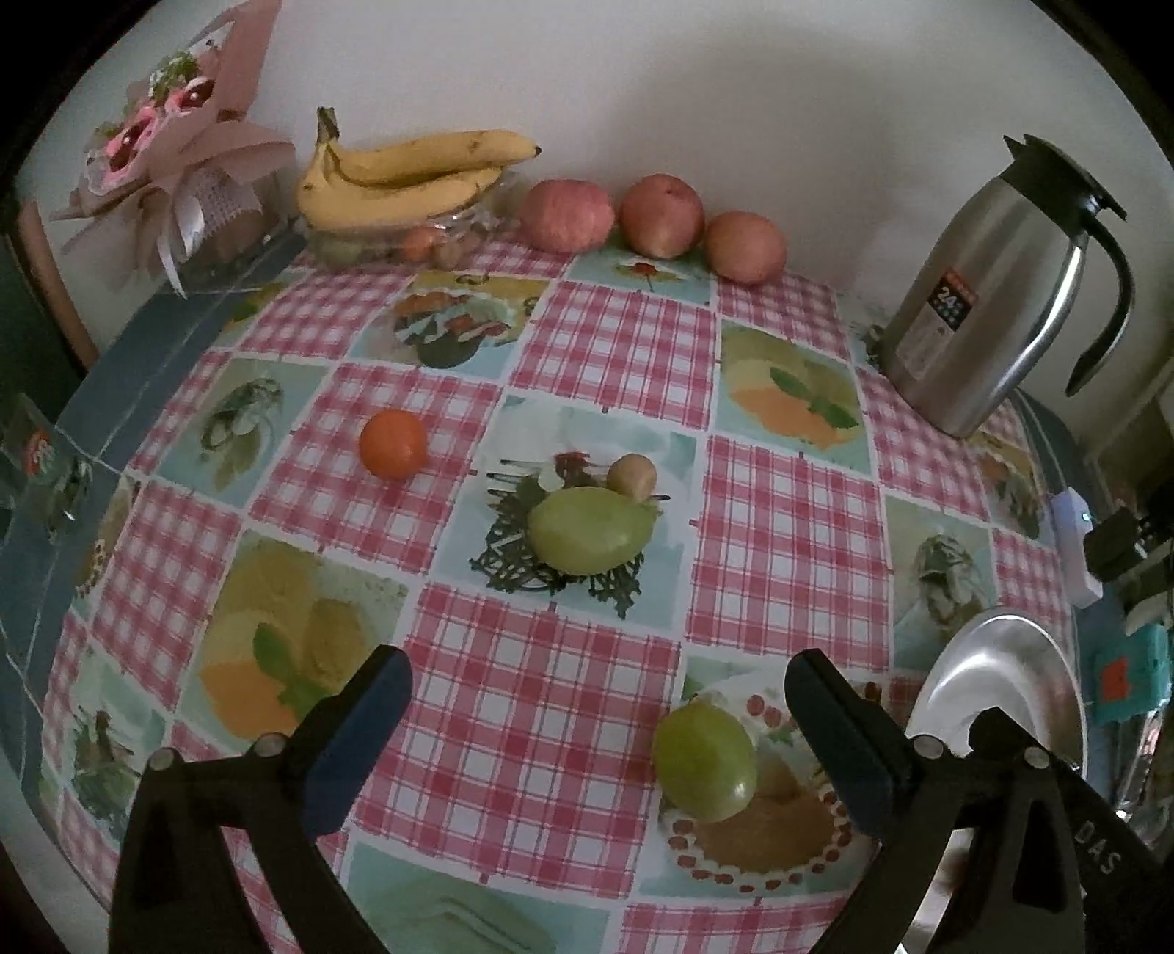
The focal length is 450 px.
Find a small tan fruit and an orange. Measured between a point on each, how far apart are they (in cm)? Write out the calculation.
Small tan fruit: pixel (635, 475), depth ≈ 21.3 cm
Orange: pixel (393, 445), depth ≈ 20.2 cm
Gap across the image ≈ 11.8 cm
Depth gap = 21.3 - 20.2 = 1.1 cm
Distance = sqrt(gap across the image^2 + depth gap^2) = sqrt(11.8^2 + 1.1^2) = 11.9 cm
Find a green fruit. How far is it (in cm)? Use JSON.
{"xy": [705, 760], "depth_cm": 14.2}
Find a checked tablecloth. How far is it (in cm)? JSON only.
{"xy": [610, 346], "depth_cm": 28.0}
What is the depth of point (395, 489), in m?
0.220
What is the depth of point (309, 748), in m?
0.061
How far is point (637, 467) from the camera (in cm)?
21.5
